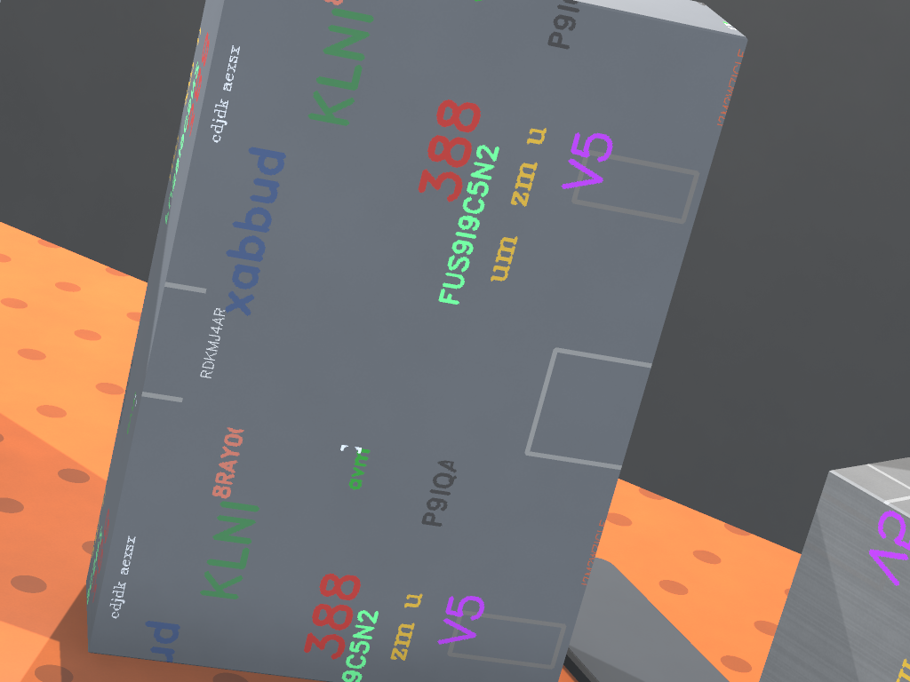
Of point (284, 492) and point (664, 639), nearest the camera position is point (284, 492).
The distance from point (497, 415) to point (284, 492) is 3.4 in.
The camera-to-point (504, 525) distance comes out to 32.4 in.
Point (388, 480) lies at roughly 31.8 in from the camera.
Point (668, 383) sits 50.6 in from the camera.
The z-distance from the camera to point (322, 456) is 31.4 in.
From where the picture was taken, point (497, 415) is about 31.7 in away.
